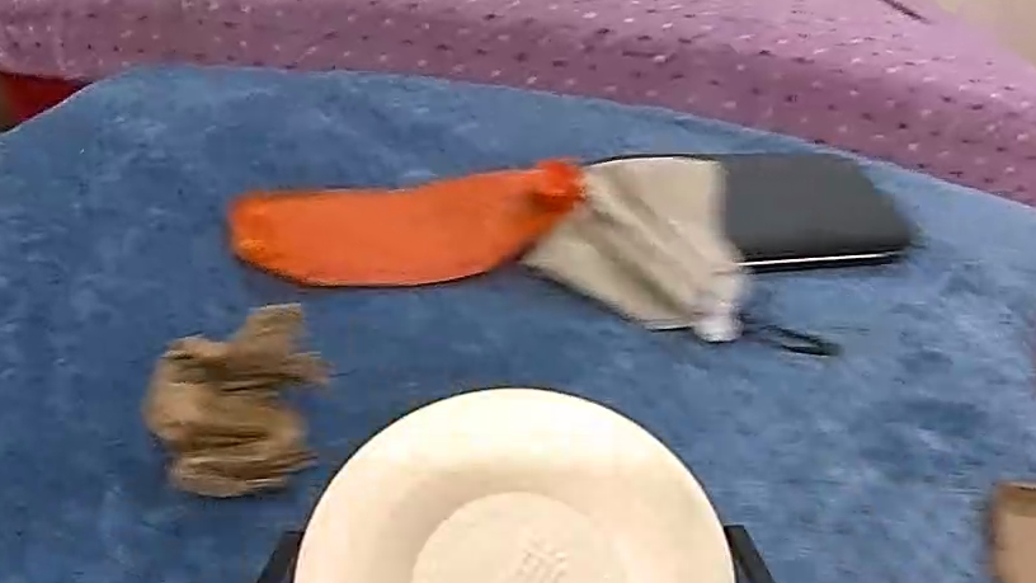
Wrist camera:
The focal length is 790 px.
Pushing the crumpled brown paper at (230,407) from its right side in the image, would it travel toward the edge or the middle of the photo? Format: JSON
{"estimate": "the edge"}
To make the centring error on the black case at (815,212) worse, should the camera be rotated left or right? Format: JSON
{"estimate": "left"}
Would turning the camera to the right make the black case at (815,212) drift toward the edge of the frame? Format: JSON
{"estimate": "no"}
